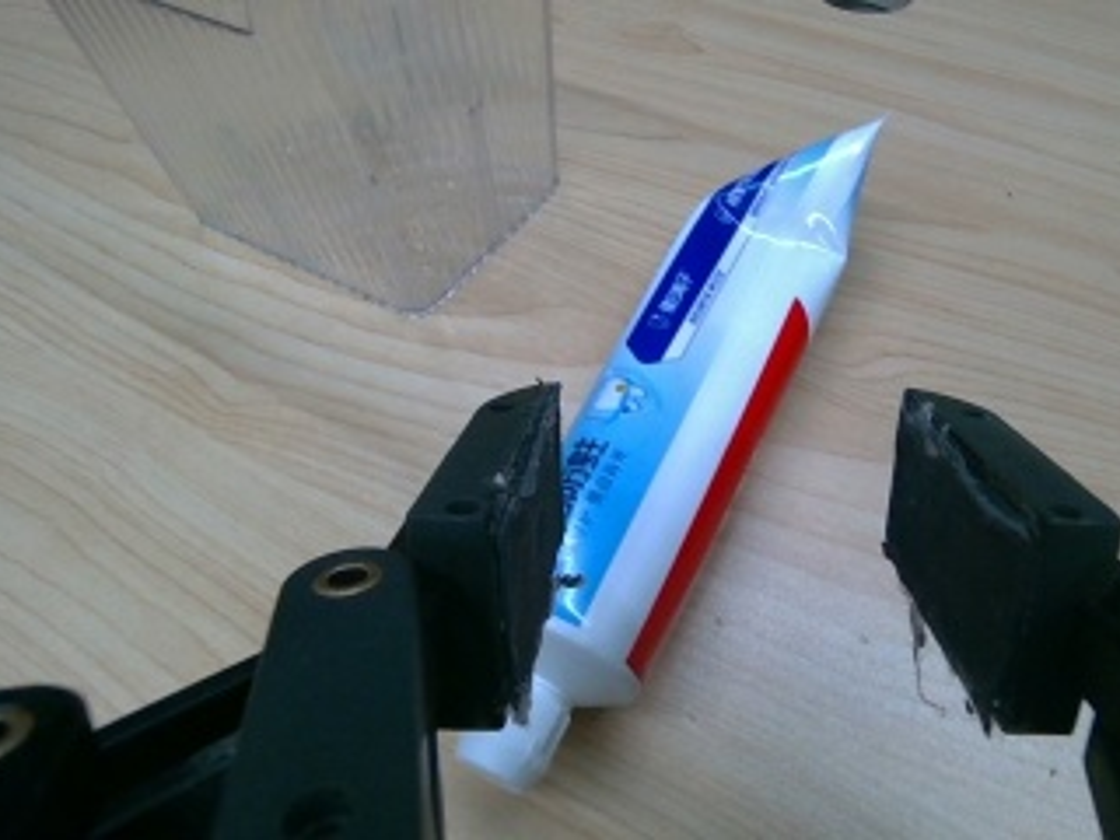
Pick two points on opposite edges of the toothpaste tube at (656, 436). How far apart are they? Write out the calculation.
Physical size ≈ 3.8 cm
Edge pixels: (585, 401), (739, 477)
Size in the image = sqrt((739 - 585)^2 + (477 - 401)^2) = 172 px
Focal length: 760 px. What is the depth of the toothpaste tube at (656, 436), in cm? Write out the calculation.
Depth = focal length * physical size / size in the image = 760 * 3.8 / 172 = 16.8 cm
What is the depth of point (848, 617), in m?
0.177
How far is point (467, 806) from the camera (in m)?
0.153
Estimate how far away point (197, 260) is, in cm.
24.4
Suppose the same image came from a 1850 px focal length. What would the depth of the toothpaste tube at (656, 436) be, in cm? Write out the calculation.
Depth = focal length * physical size / size in the image = 1850 * 3.8 / 172 = 40.9 cm
